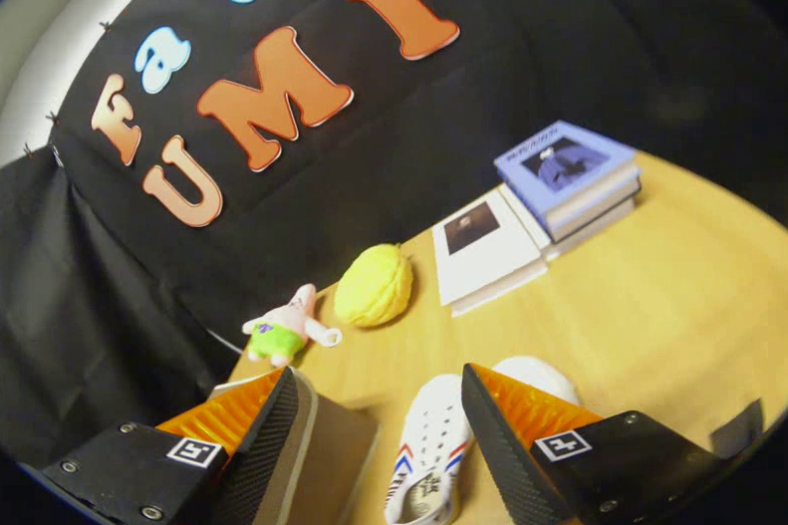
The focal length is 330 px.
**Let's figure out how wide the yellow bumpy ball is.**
12.0 cm

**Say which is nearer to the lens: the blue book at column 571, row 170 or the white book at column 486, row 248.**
the blue book

